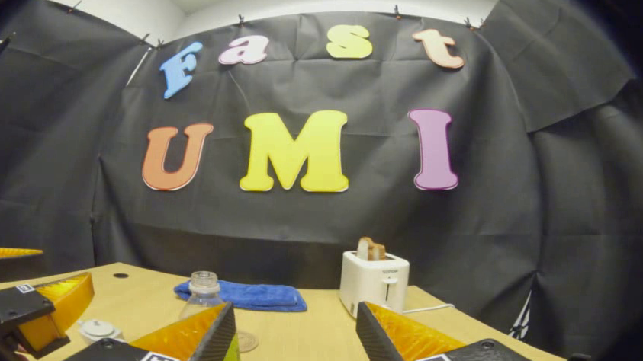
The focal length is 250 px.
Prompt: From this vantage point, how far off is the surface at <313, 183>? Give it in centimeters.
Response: around 78.2 cm

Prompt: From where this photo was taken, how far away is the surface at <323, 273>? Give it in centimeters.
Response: around 72.0 cm

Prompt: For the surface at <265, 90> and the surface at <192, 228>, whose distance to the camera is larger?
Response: the surface at <265, 90>

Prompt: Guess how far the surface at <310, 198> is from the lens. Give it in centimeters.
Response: around 77.0 cm

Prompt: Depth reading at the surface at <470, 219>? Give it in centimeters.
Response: around 69.5 cm

